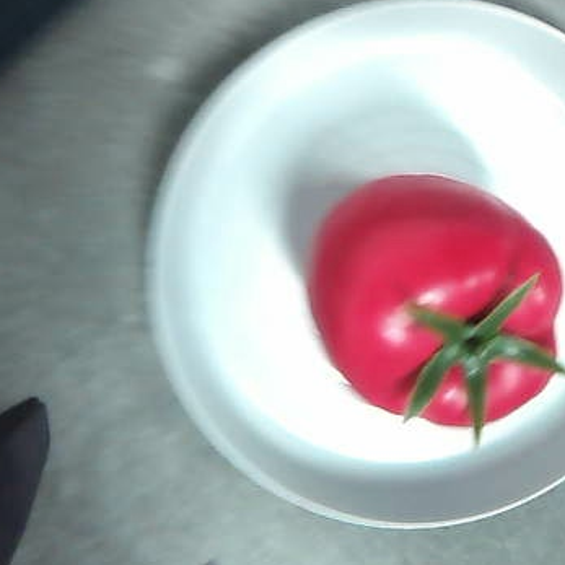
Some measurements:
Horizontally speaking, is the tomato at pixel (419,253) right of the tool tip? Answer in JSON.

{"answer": true}

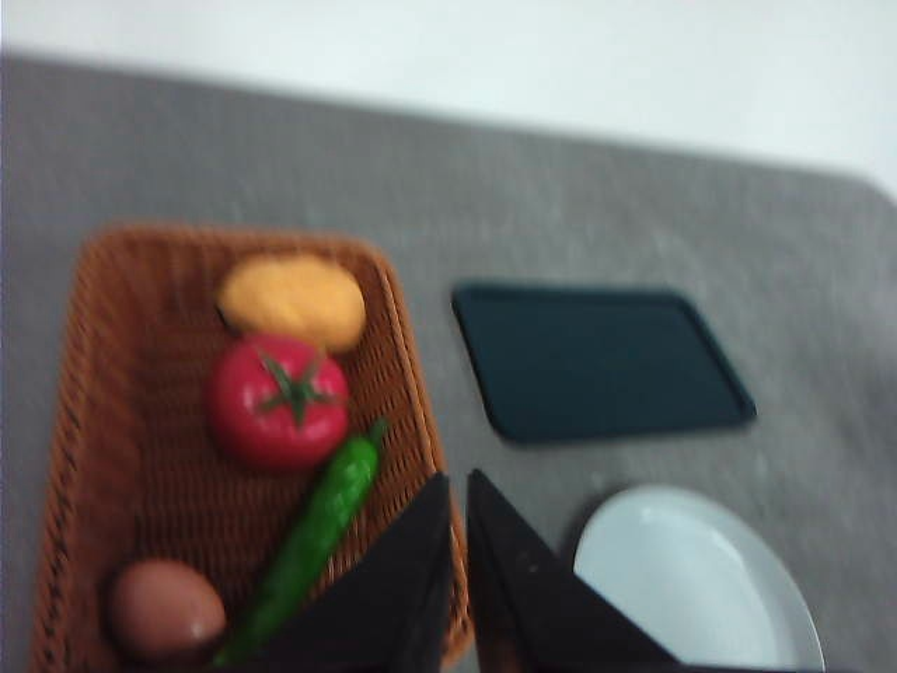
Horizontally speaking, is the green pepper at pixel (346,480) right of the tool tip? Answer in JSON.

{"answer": false}

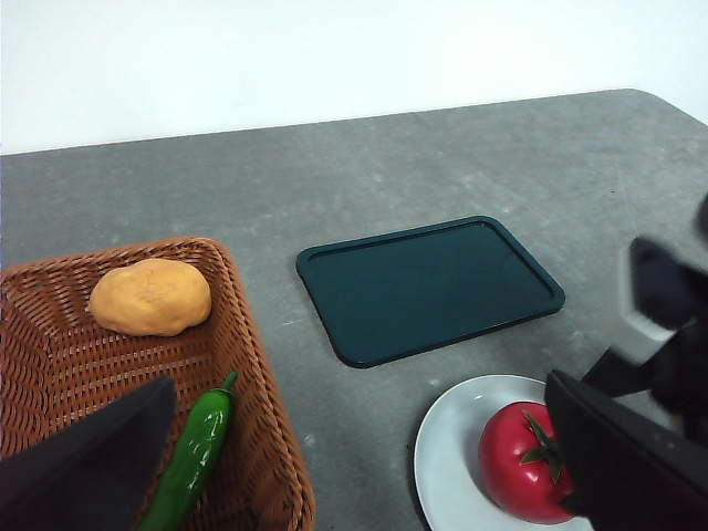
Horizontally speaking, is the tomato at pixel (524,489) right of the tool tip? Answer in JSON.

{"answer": true}

